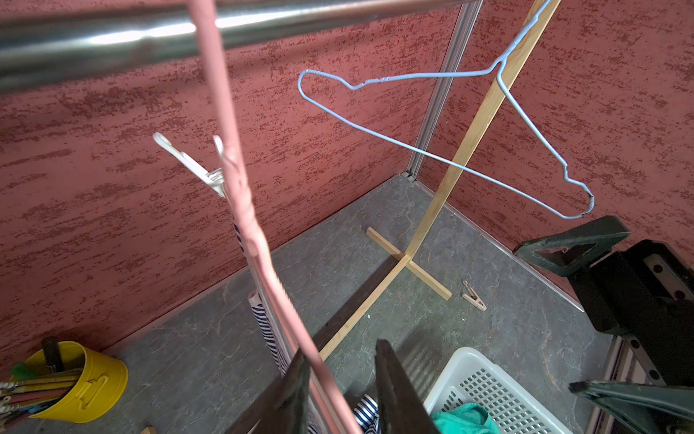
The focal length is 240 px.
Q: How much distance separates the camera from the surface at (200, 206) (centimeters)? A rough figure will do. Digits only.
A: 44
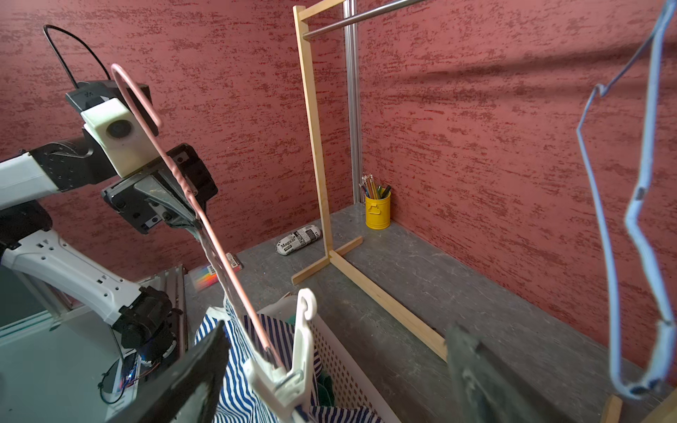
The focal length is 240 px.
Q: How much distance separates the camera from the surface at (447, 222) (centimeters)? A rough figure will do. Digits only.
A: 71
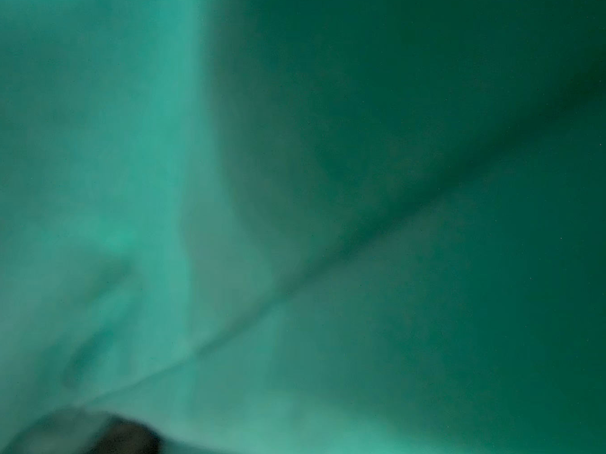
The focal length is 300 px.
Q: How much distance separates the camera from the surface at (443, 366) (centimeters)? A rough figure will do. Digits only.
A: 15
